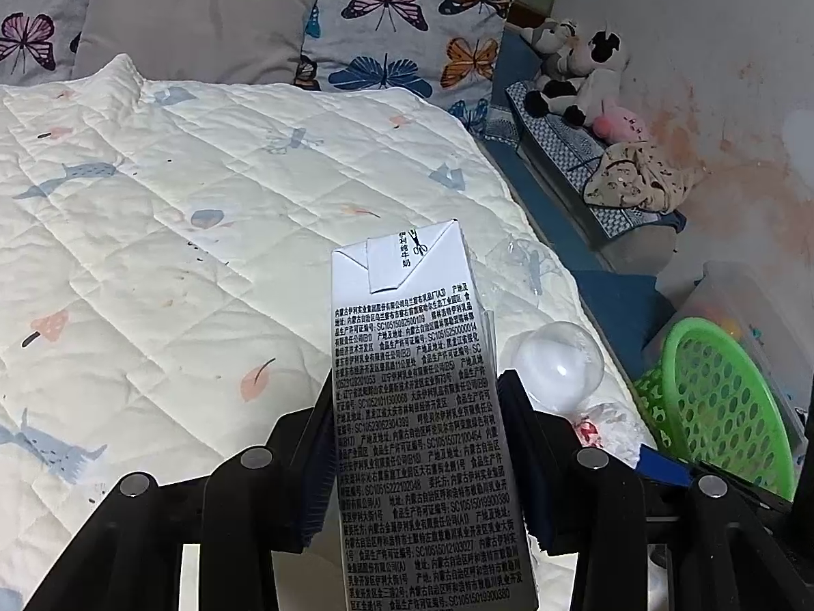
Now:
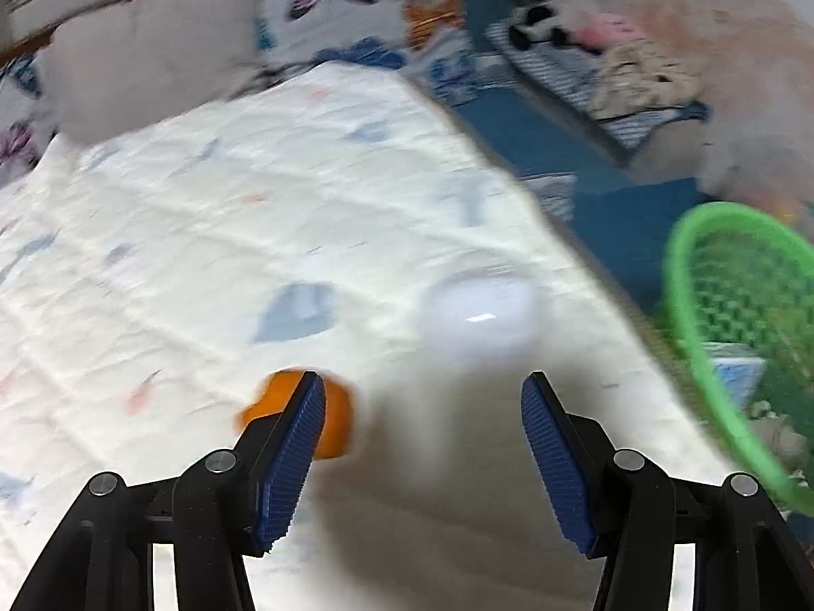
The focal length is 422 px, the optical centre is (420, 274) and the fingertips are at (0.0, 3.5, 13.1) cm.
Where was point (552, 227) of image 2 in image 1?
[583, 308]
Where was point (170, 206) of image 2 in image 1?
[262, 184]
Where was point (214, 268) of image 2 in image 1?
[322, 271]
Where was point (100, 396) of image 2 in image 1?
[199, 371]
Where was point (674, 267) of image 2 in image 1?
[666, 362]
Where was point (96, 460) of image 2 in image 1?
[200, 443]
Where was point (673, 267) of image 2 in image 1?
[665, 362]
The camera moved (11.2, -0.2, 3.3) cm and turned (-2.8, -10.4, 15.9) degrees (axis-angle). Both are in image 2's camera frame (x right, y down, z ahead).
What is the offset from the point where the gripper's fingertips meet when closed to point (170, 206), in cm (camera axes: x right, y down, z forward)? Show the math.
Match in image 1: (262, 184)
Lens distortion: too large to triangulate
Depth by eye ≈ 27.9 cm
Right of the camera ≈ -19.1 cm
Down from the camera ≈ -5.2 cm
Offset = (right, down, depth) − fingertips = (-19.1, -5.2, 27.9) − (0.0, 3.5, 13.1) = (-19.1, -8.7, 14.8) cm
Would closing now pinch that exact spot? no
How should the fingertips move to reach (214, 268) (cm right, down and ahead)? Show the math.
Match in image 1: (322, 271)
Lens distortion: too large to triangulate
Depth by eye ≈ 23.6 cm
Right of the camera ≈ -12.5 cm
Down from the camera ≈ -0.3 cm
Offset = (right, down, depth) − fingertips = (-12.5, -0.3, 23.6) − (0.0, 3.5, 13.1) = (-12.5, -3.8, 10.5) cm
Would closing now pinch that exact spot? no
